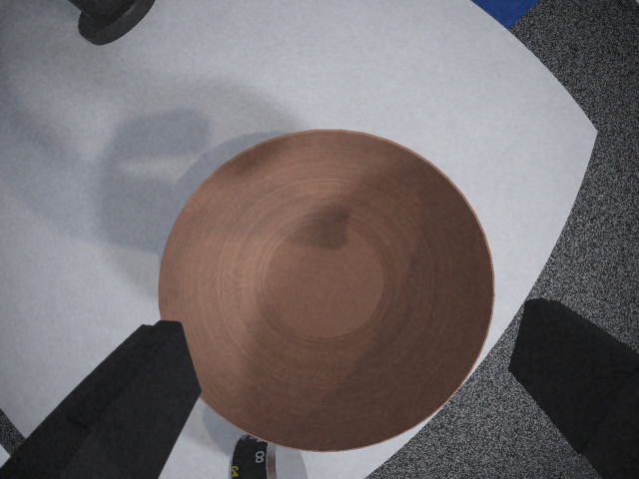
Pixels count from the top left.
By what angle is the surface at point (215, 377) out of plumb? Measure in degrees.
About 12°

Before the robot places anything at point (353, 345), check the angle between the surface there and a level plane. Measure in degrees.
About 38°

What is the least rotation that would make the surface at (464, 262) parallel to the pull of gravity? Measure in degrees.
About 16°

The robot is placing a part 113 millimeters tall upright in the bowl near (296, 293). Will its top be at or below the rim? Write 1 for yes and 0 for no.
0

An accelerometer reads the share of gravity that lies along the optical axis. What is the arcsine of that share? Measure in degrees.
About 86°

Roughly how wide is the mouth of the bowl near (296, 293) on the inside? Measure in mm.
About 160 millimeters

